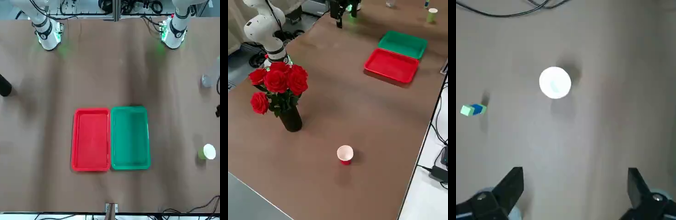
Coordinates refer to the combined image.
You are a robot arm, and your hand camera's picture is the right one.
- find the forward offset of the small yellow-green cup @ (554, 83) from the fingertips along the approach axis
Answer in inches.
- Around 11.0 inches forward.
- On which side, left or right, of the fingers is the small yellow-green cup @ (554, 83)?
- It's left for the small yellow-green cup @ (554, 83).
